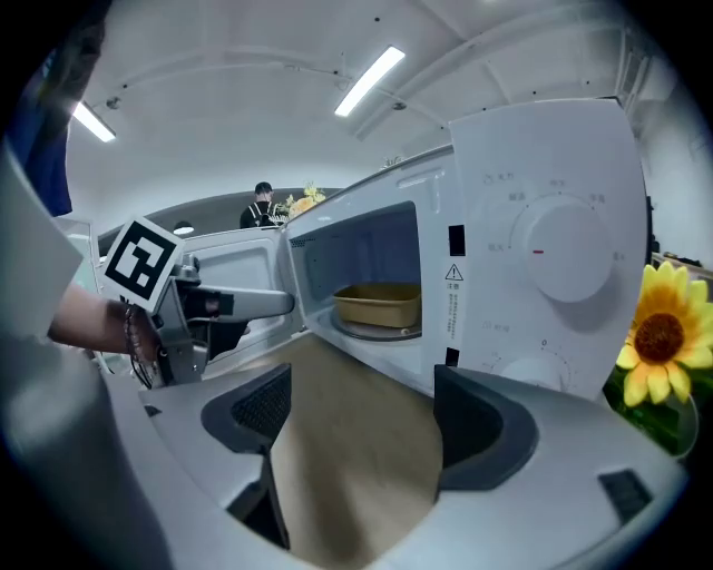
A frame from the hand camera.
tan food container in frame: 1
the spot at pixel <426, 377> depth from viewpoint: 161 mm
distance from camera to the spot at pixel <250, 217>: 1315 mm
